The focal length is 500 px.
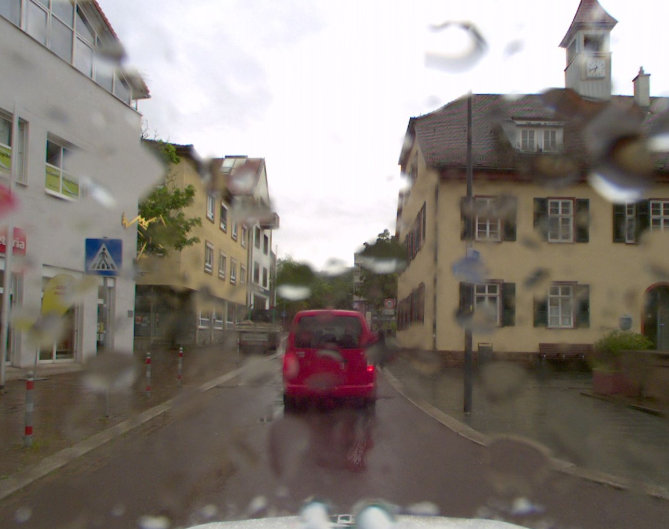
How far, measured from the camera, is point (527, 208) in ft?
60.4

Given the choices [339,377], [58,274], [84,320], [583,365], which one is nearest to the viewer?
[339,377]

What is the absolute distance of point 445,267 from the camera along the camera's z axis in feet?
59.8

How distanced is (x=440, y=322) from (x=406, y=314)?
6636 millimetres

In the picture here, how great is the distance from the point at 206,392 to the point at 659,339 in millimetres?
16158

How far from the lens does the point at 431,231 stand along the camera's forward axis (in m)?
18.4

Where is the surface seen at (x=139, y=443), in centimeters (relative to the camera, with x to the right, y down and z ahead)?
(-448, 408, 1125)

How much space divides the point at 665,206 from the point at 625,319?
4327 mm

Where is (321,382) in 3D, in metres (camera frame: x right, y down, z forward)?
(-0.21, 2.03, 8.48)

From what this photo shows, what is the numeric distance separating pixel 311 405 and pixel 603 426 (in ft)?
14.8

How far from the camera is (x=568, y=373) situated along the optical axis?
17326 mm

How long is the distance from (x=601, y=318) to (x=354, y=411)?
13100 mm

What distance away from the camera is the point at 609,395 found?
9.89 m

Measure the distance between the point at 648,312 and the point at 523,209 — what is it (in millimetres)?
6968

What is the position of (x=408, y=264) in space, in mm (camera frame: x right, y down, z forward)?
(3644, 68, 24579)

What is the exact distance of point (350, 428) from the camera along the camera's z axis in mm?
8381

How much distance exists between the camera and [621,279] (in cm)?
1789

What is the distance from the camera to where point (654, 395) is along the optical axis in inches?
371

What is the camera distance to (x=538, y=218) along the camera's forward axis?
60.0ft

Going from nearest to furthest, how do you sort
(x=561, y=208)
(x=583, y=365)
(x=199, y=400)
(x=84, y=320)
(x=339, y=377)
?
(x=339, y=377) → (x=199, y=400) → (x=84, y=320) → (x=583, y=365) → (x=561, y=208)

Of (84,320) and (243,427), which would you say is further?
(84,320)

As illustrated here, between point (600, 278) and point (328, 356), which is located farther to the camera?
point (600, 278)

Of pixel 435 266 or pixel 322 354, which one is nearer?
pixel 322 354
